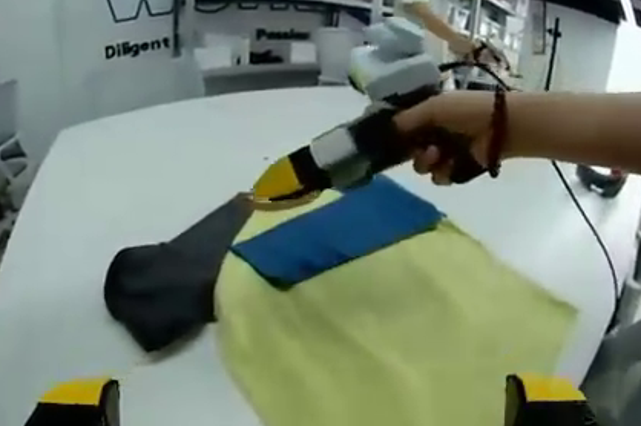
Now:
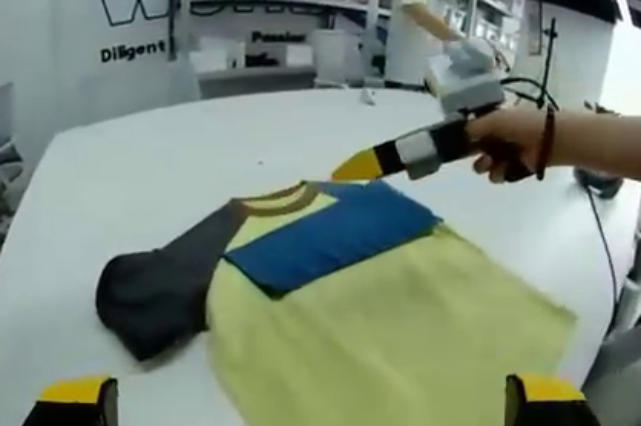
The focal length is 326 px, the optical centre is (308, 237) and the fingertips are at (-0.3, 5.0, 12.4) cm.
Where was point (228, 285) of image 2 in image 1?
[236, 277]
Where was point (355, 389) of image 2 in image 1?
[361, 380]
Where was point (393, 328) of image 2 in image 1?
[398, 321]
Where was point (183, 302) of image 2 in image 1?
[191, 294]
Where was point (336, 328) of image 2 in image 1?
[343, 321]
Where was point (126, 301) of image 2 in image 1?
[135, 292]
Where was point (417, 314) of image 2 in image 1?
[422, 308]
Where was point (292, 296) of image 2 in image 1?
[298, 288]
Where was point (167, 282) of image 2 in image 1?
[176, 275]
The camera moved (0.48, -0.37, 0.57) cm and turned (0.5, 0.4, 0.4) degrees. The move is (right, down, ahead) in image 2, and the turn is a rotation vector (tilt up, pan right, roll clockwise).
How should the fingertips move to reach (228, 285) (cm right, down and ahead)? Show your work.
In image 1: (236, 277)
Lens distortion: small
With the camera's turn undone = (236, 277) rotated by (-0.5, -0.4, -0.4) degrees = (234, 280)
Shift in x = 234 - 228 = 6 px, too small to triangulate
Estimated depth: about 32.0 cm
Right of the camera: about -8.1 cm
Down from the camera: about 4.9 cm
Offset = (right, down, depth) - fingertips = (-8.1, 4.9, 32.0) - (-0.3, 5.0, 12.4) = (-7.8, -0.1, 19.6) cm
Would the fingertips close on that exact spot? no
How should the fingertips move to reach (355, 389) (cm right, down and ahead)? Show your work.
In image 1: (361, 380)
Lens distortion: too large to triangulate
Estimated depth: about 24.1 cm
Right of the camera: about 3.7 cm
Down from the camera: about 12.4 cm
Offset = (right, down, depth) - fingertips = (3.7, 12.4, 24.1) - (-0.3, 5.0, 12.4) = (4.0, 7.4, 11.7) cm
Would the fingertips close on that exact spot? no
